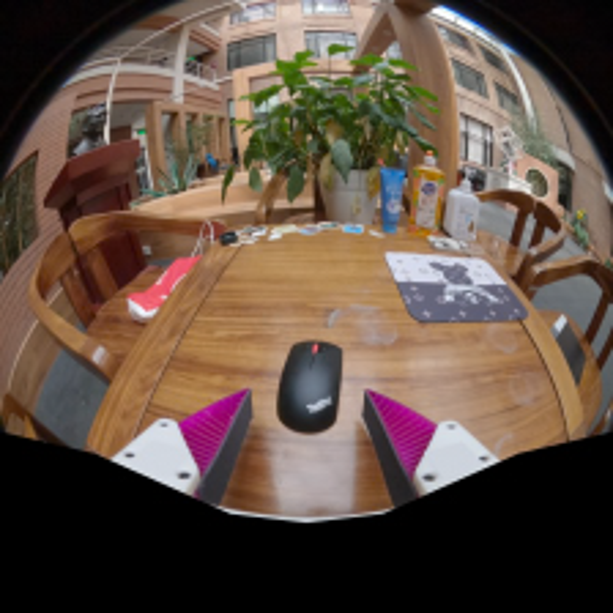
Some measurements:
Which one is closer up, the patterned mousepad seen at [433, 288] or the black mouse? the black mouse
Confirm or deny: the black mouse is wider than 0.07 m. no
